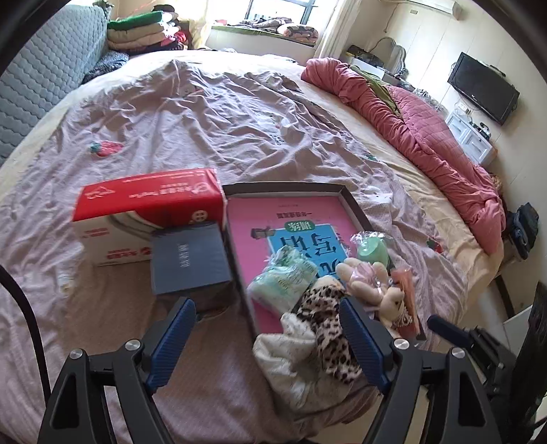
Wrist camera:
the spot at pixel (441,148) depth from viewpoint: 65.7 centimetres
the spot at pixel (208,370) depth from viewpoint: 17.9 centimetres
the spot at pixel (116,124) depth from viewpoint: 38.0 centimetres
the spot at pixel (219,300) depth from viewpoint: 21.5 centimetres
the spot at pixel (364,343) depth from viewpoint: 7.7 centimetres
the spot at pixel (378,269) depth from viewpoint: 25.3 centimetres
